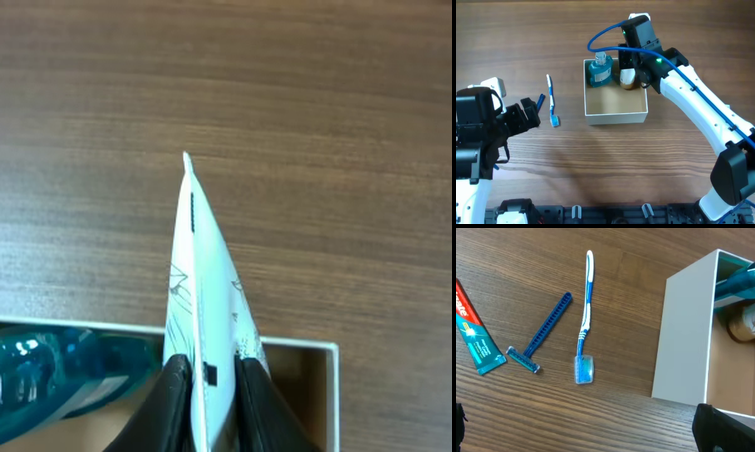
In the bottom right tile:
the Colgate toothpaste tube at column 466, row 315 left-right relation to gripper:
left
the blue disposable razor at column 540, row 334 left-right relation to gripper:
left
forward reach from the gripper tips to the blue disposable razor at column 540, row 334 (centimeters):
20.2
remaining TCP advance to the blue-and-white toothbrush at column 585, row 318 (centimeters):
22.6
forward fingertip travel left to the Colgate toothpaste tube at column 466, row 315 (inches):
7.4
